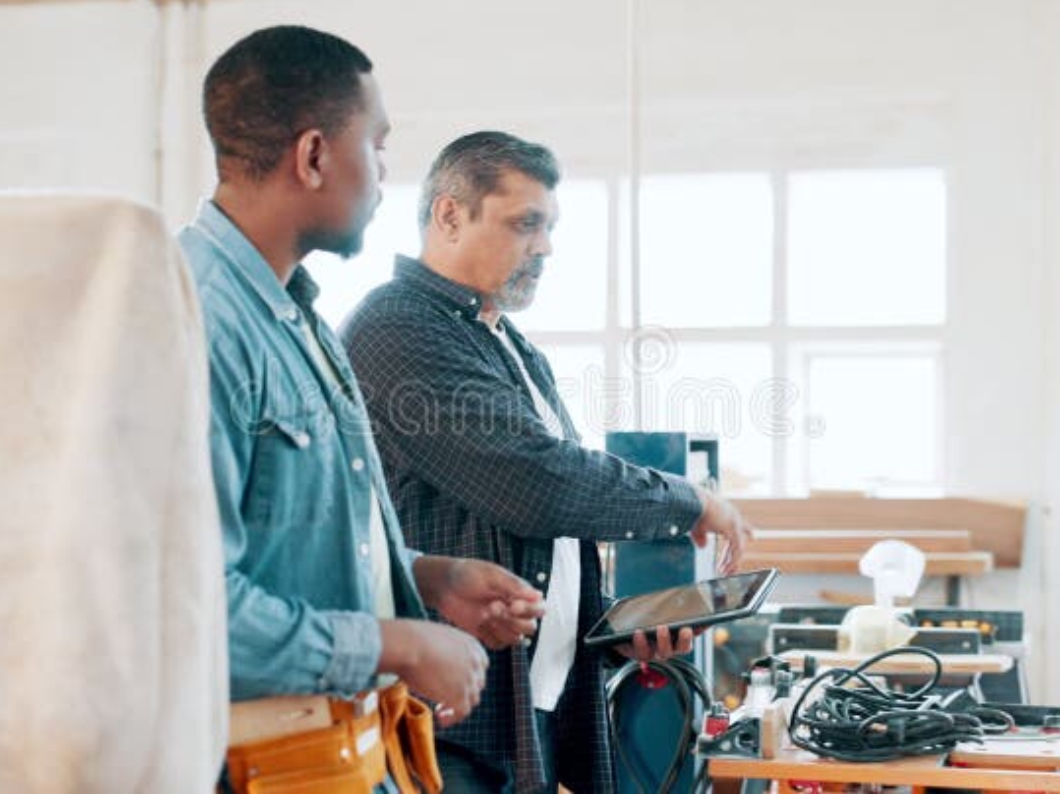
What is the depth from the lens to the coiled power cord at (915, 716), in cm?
232.6
